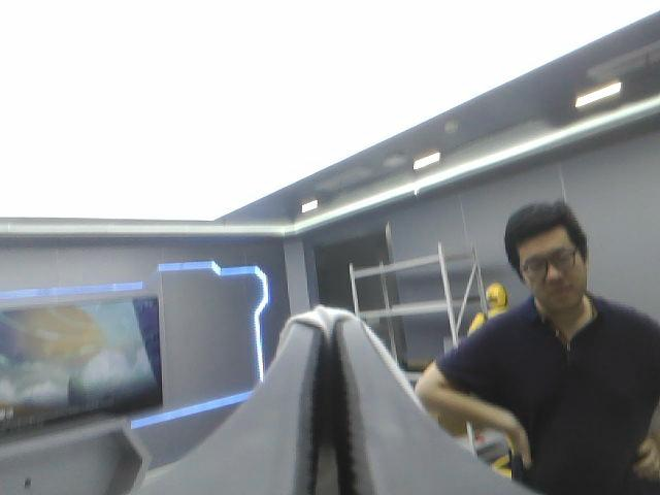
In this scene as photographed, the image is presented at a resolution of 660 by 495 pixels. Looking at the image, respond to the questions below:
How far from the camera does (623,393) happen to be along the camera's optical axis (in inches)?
42.26

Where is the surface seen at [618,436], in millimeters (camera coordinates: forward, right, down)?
(1079, 612, 450)

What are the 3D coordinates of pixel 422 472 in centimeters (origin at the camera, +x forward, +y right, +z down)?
(6.2, 1.2, 3.0)

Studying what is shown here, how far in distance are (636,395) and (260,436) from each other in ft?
4.055

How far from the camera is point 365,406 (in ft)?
0.262

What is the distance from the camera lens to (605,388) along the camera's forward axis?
3.564 ft

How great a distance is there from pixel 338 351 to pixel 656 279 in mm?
2810

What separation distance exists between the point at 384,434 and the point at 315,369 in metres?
0.024

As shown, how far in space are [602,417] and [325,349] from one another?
1.206 m

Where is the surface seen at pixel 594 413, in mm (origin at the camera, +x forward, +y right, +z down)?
(1096, 571, 407)

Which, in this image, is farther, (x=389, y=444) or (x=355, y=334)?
(x=355, y=334)

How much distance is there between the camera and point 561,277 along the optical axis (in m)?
1.054

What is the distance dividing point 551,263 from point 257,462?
1.098 metres

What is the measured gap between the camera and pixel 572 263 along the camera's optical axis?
1.052m

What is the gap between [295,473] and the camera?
6.3 centimetres

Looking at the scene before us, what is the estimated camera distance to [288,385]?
86 millimetres

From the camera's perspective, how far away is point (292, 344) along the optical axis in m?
0.101

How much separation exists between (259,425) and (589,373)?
1217mm

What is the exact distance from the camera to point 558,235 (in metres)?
1.049
